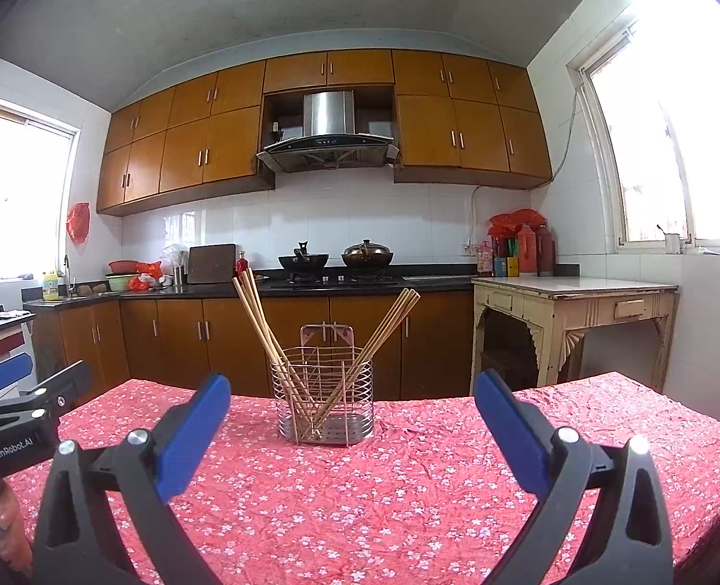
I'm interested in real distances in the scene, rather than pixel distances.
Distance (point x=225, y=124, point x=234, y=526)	7.0ft
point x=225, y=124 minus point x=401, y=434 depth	4.0ft
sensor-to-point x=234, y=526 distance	0.7ft
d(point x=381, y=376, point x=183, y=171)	6.1ft
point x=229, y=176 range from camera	5.4ft
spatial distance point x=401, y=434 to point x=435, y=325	3.8ft
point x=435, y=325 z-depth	5.0ft
